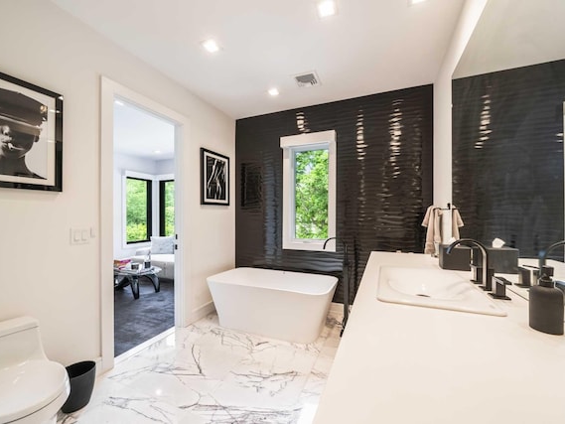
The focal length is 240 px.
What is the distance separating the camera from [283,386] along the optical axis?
1752 mm

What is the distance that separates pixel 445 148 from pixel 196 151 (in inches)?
102

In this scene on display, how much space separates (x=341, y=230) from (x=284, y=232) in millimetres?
789

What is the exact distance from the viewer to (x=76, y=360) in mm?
1775

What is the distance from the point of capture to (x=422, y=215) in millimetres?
2583

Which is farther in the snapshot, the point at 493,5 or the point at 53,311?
the point at 53,311

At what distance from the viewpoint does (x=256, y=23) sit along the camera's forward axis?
1767 mm

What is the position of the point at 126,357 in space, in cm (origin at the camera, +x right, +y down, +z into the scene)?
(-136, 128, 215)

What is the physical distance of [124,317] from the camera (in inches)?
120

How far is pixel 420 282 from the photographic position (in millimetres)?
1419

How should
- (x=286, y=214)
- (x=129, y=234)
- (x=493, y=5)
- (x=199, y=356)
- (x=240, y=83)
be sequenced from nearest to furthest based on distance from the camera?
1. (x=493, y=5)
2. (x=199, y=356)
3. (x=240, y=83)
4. (x=286, y=214)
5. (x=129, y=234)

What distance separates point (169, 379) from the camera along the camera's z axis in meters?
1.86

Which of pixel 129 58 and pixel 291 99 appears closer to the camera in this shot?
pixel 129 58

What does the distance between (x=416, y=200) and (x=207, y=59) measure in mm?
2573

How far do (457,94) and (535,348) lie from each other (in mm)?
1749

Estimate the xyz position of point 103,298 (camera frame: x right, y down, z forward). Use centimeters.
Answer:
(-139, 67, 193)

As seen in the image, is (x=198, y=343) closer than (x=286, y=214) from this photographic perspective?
Yes

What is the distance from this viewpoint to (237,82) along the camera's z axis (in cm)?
257

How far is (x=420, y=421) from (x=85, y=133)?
2415 mm

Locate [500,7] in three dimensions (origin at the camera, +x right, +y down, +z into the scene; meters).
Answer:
(1.04, -0.98, 1.07)

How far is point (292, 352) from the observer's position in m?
2.19

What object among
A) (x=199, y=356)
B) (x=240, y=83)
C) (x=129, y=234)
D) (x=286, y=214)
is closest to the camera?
(x=199, y=356)

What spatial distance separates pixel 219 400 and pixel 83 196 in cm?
176
